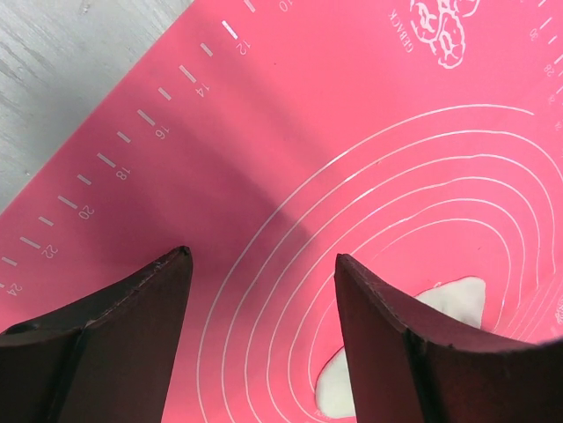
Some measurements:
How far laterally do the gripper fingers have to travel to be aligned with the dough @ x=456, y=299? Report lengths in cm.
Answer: right by 11.6
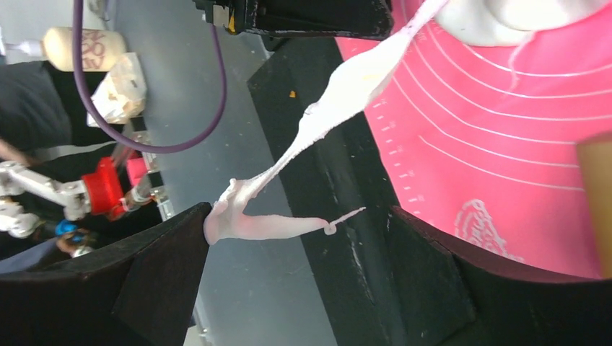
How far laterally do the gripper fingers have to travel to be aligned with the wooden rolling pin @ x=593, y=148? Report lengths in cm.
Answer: right by 12.5
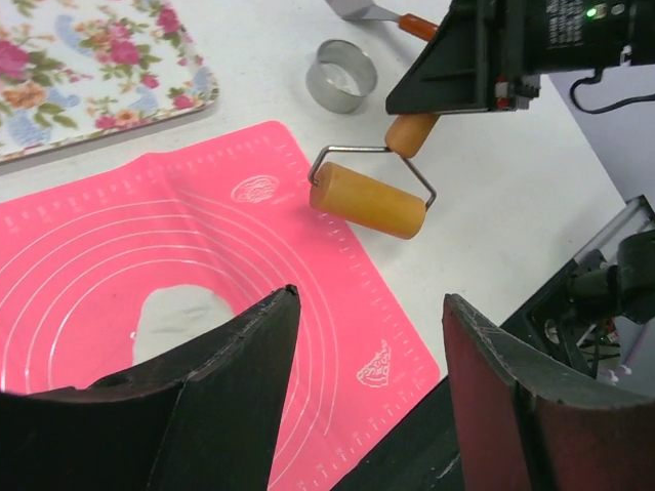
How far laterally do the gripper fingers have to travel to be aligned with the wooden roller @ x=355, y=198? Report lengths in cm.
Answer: left by 2.0
